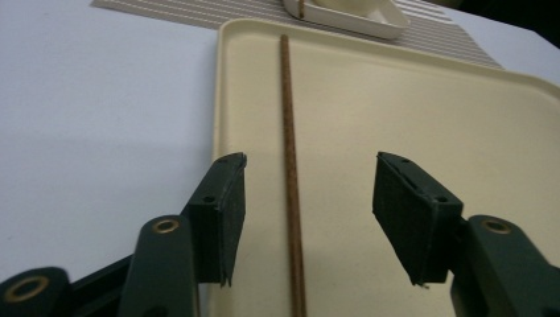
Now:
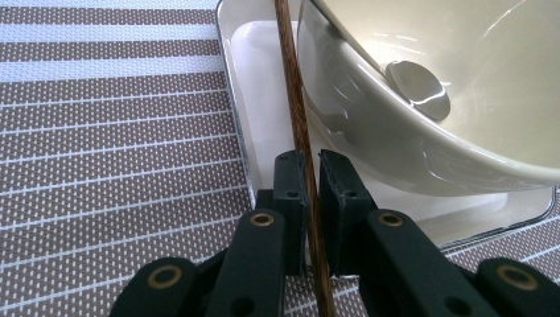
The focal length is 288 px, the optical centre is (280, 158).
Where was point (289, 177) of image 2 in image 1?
on the gripper
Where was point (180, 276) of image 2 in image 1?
on the gripper
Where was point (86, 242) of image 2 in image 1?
out of view
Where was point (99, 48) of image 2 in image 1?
out of view
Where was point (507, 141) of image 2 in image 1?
out of view
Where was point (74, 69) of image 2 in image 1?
out of view
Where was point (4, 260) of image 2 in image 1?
out of view
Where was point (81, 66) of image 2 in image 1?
out of view
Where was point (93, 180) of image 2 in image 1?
out of view
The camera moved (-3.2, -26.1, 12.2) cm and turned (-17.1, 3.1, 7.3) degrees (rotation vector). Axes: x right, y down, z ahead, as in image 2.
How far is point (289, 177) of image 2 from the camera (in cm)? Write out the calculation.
Same point in image 1: it moves with the camera, so can't triangulate
Depth by eye ≈ 8.6 cm
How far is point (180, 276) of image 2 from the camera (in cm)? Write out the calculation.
Same point in image 1: it moves with the camera, so can't triangulate
Depth by eye ≈ 5.6 cm
